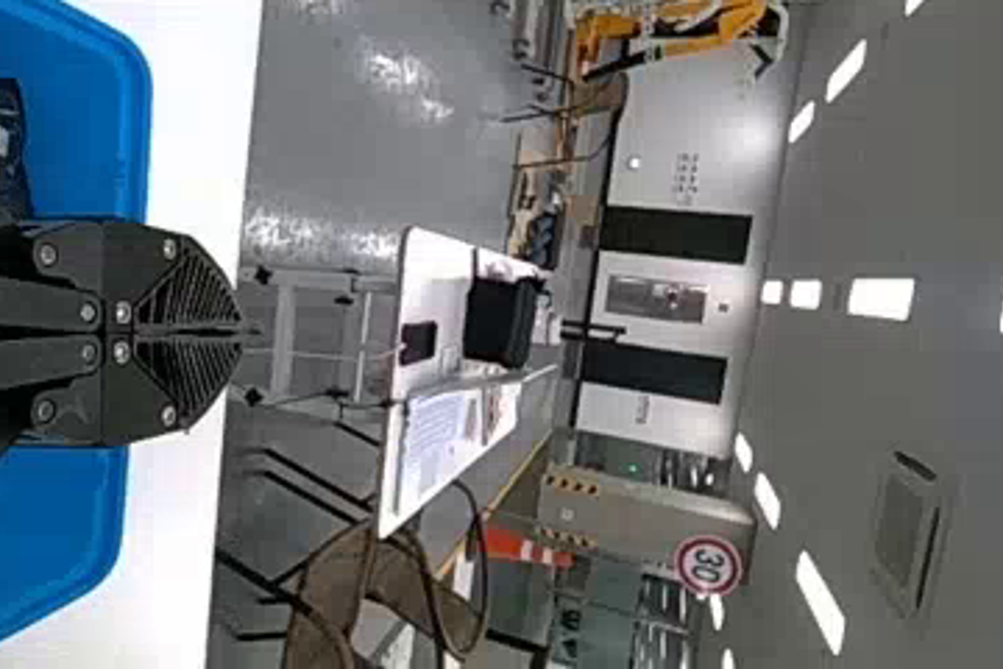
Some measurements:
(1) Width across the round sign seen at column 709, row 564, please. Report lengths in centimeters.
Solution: 46.8 cm.
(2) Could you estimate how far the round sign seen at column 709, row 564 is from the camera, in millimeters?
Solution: 4677 mm.
